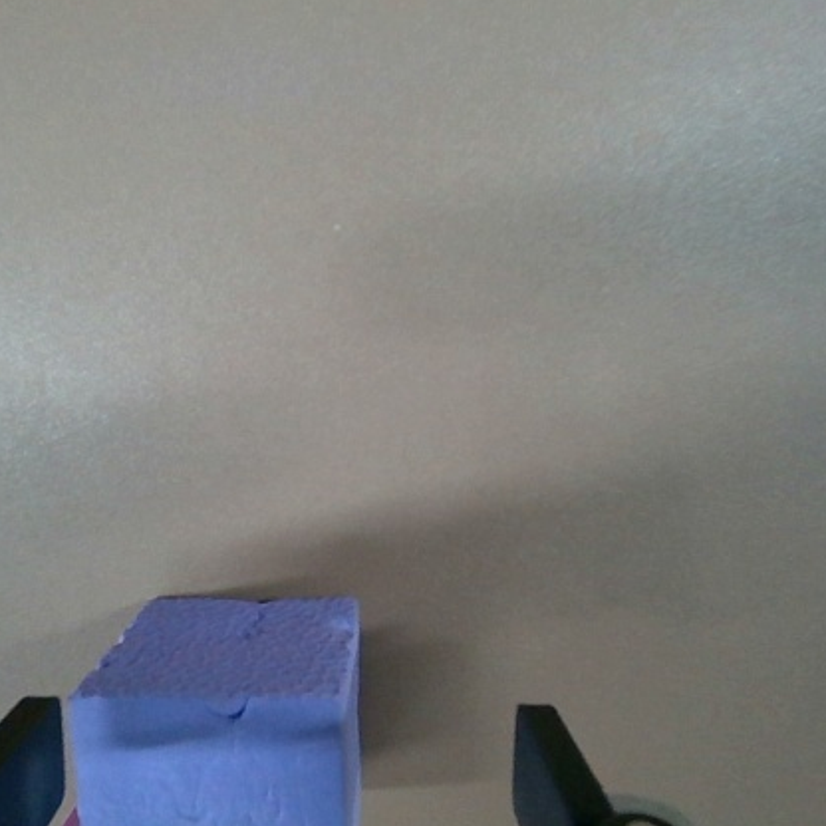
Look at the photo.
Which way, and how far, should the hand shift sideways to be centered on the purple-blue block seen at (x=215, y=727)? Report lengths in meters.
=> Left: 0.015 meters
